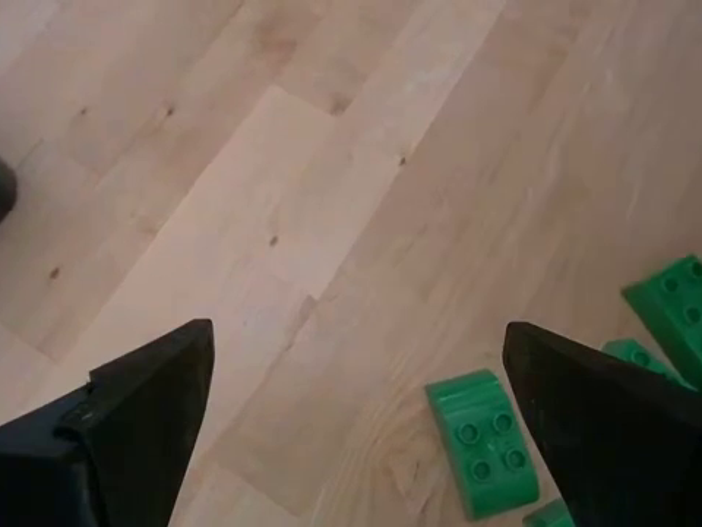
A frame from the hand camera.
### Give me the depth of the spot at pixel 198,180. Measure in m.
0.262

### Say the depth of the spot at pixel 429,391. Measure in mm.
232

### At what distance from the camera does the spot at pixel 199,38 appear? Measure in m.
0.288

